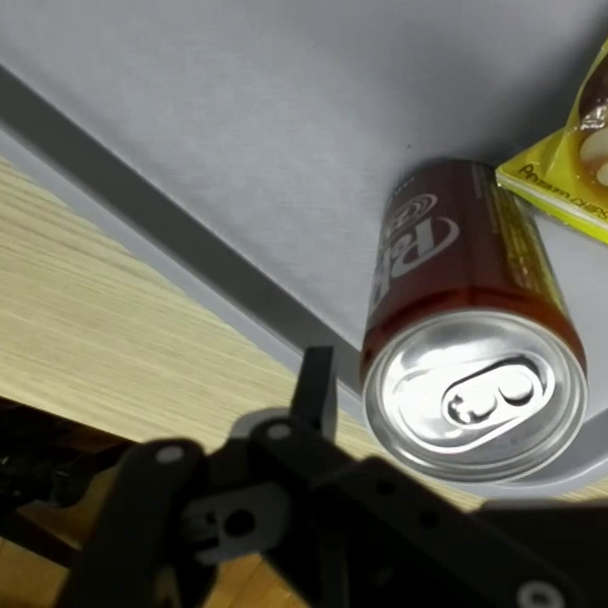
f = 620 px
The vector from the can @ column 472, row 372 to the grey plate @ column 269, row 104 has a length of 13 cm.
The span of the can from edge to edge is 5 cm.
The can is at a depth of 15 cm.
